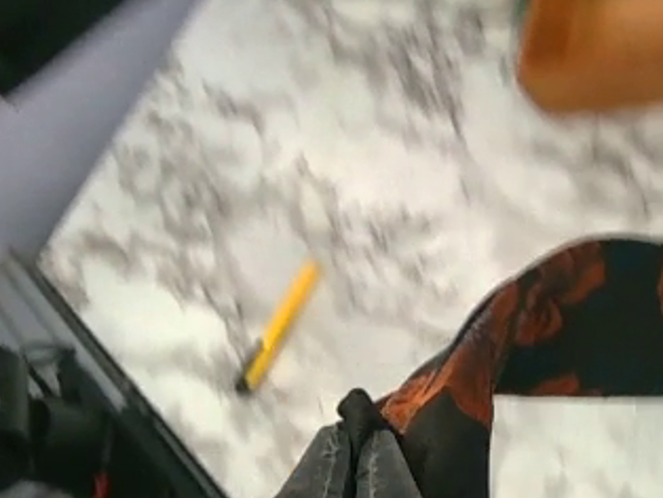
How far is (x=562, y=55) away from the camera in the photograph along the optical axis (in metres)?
0.501

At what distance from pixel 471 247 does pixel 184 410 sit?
250 mm

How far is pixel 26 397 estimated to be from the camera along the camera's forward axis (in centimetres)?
56.4

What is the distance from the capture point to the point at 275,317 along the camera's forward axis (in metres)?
0.585

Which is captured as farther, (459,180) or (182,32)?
(182,32)

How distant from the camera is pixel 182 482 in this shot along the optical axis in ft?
1.879

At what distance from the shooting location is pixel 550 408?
1.401 ft

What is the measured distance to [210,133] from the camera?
2.366 feet

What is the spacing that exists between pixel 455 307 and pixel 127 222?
0.362m

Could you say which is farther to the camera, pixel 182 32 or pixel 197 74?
pixel 182 32

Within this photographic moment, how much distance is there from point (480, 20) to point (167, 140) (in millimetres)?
313

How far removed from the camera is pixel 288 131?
0.657 meters

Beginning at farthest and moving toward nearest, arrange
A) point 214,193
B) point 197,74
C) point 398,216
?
1. point 197,74
2. point 214,193
3. point 398,216

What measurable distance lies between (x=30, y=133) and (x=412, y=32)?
40.2 centimetres

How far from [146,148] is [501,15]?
1.168ft

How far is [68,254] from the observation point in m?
0.789

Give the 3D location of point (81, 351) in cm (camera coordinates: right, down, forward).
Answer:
(-21.0, 8.7, 71.0)

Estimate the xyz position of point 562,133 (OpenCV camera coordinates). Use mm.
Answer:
(138, -68, 493)

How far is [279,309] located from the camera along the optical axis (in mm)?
576

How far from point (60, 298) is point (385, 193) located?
36.0 centimetres

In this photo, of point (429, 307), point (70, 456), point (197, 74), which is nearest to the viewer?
point (429, 307)

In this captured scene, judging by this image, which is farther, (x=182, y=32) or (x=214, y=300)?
(x=182, y=32)

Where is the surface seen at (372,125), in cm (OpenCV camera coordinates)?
(3.0, -8.7, 60.0)
